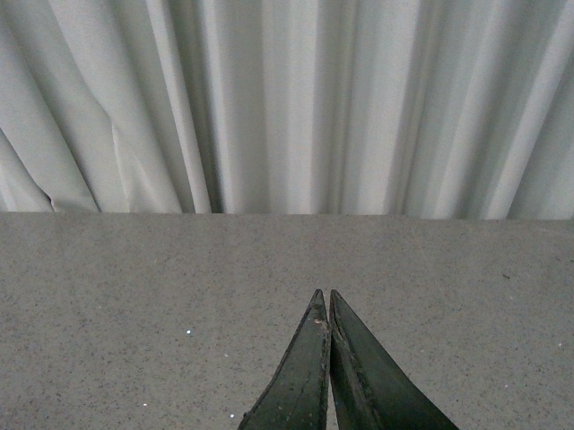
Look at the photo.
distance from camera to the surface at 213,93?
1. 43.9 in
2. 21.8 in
2. 21.8 in
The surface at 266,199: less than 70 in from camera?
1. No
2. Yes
2. Yes
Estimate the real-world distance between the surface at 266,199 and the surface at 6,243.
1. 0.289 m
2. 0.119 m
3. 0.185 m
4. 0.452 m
4. 0.452 m
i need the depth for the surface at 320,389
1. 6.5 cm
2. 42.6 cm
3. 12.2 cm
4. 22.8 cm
1. 6.5 cm
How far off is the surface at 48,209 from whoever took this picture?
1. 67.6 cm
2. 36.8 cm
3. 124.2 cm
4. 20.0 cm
1. 67.6 cm
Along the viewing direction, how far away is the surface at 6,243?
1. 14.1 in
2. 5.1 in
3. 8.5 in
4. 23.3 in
4. 23.3 in
